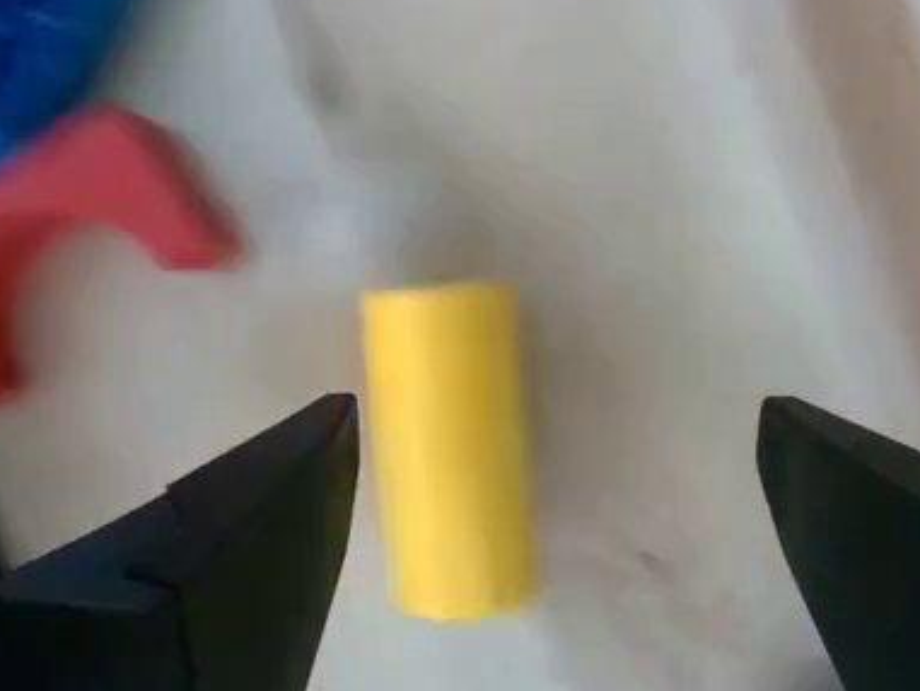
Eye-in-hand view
Operator: Ignore everything else; how wide is the yellow cylinder block?
Robot: 0.029 m
Operator: Estimate the physical length of the yellow cylinder block from the picture.
Robot: 0.060 m
Operator: How far off is the yellow cylinder block from whoever took this picture?
Robot: 0.139 m
